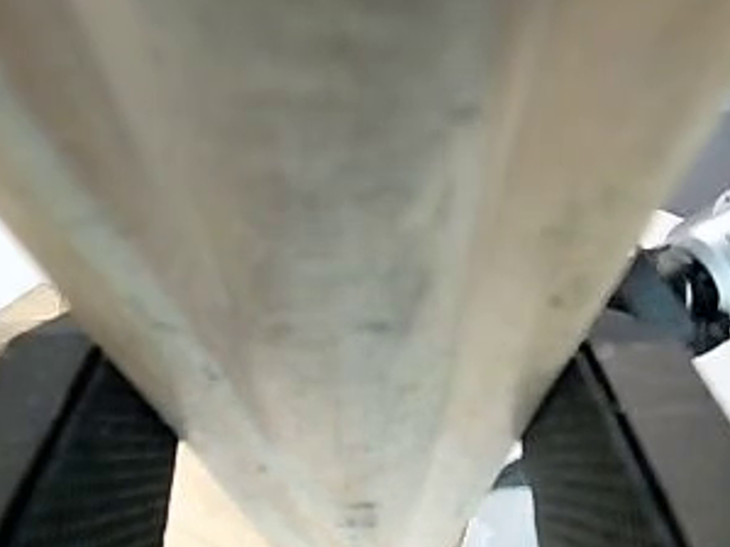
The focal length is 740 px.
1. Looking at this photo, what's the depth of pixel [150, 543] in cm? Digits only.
8
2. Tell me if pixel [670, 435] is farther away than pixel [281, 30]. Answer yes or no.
Yes
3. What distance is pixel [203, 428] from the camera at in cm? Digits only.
8
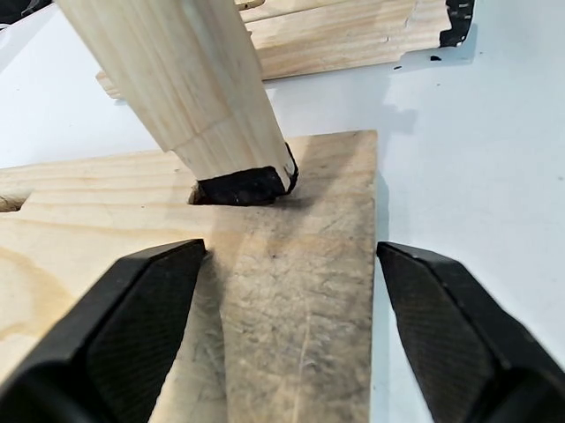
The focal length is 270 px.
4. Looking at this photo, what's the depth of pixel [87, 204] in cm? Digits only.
13
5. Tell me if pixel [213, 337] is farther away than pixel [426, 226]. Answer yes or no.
No
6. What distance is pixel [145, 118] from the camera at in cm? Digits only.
8
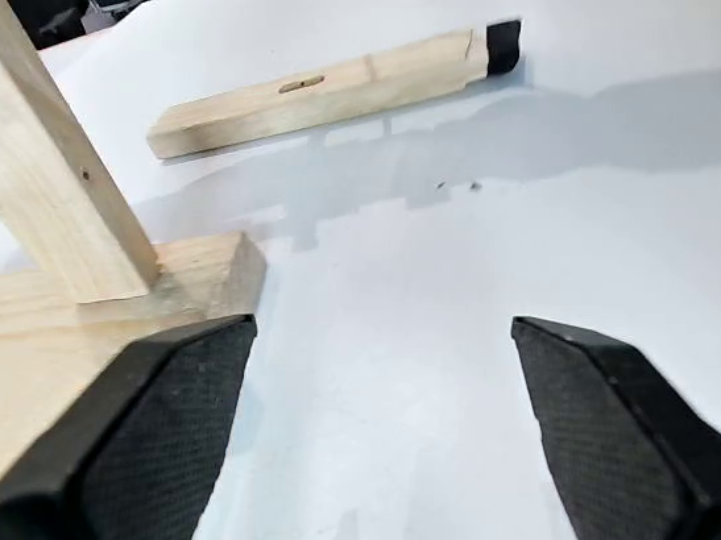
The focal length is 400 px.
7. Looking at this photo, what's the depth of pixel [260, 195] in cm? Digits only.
25
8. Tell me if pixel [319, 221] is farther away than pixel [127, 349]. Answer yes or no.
Yes
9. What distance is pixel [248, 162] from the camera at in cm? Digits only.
28
